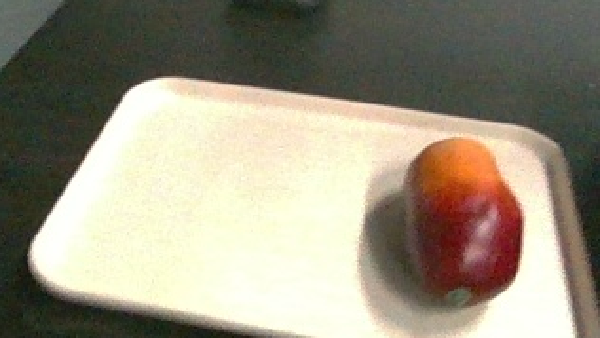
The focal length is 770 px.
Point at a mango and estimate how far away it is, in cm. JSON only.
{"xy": [462, 219], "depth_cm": 38.5}
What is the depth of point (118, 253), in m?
0.435
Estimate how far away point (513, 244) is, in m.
0.388
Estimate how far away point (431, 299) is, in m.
0.411
